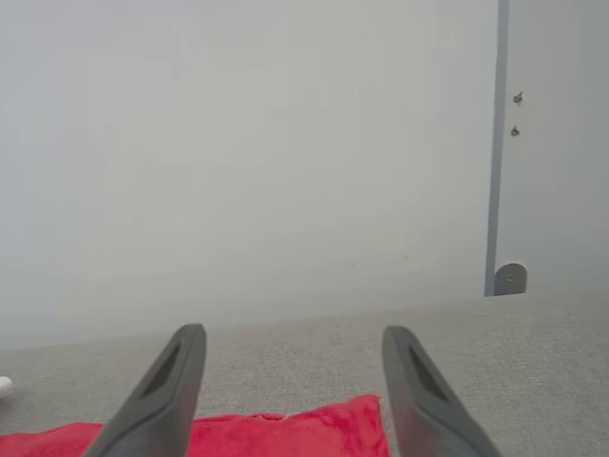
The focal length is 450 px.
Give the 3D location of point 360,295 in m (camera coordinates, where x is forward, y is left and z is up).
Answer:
(0.611, -0.078, -0.092)

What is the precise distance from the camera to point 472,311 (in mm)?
376

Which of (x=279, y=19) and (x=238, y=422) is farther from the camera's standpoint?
(x=279, y=19)

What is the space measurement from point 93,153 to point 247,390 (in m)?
0.36

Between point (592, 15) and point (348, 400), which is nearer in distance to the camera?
point (348, 400)

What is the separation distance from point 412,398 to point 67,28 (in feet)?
1.74

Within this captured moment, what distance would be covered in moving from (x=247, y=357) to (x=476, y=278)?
36.9 centimetres

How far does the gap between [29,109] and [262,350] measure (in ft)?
1.29

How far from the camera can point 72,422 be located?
0.30 metres

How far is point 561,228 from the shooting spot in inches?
22.54

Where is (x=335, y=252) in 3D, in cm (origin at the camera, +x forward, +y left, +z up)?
(58.4, -4.1, -3.2)

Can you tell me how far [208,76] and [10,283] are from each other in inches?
16.04

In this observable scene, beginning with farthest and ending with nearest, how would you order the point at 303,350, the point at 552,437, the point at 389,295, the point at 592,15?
the point at 389,295 → the point at 592,15 → the point at 303,350 → the point at 552,437

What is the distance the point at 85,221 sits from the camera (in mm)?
568

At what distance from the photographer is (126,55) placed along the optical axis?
19.01 inches

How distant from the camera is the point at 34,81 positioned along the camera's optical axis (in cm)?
49.2

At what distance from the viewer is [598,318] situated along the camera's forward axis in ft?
1.13

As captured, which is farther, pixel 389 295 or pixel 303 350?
pixel 389 295

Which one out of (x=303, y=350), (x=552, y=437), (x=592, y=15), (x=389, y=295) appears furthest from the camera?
(x=389, y=295)

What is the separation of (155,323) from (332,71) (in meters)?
0.41

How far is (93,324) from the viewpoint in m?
0.64

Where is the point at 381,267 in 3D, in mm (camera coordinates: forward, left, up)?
(593, -103, -52)

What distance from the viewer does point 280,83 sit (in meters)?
0.50
